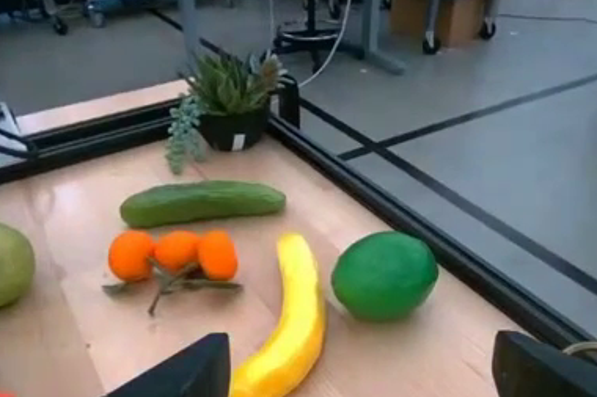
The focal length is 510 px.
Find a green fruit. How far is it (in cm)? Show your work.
Position in the image: (384, 276)
Endpoints: (346, 306), (423, 244)
Size in pixels = sqrt((423 - 346)^2 + (306 - 244)^2) = 99 px
Real size: about 7.6 cm
Distance from the camera = focal length * real size / size in pixels = 510 * 7.6 / 99 = 39.2 cm
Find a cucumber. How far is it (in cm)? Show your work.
Position in the image: (172, 204)
Endpoints: (119, 210), (280, 192)
Size in pixels = sqrt((280 - 119)^2 + (210 - 192)^2) = 162 px
Real size: about 16.0 cm
Distance from the camera = focal length * real size / size in pixels = 510 * 16.0 / 162 = 50.4 cm
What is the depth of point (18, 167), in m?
0.58
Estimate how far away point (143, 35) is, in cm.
363.0
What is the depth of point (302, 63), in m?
3.23
